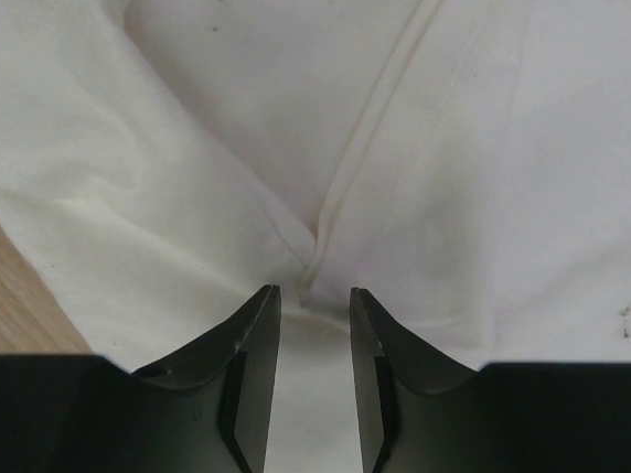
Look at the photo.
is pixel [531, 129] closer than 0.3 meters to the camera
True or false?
True.
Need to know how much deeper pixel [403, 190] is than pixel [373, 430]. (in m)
0.079
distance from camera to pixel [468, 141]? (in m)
0.165
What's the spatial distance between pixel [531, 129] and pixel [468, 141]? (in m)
0.026
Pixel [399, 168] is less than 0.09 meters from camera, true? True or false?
False.
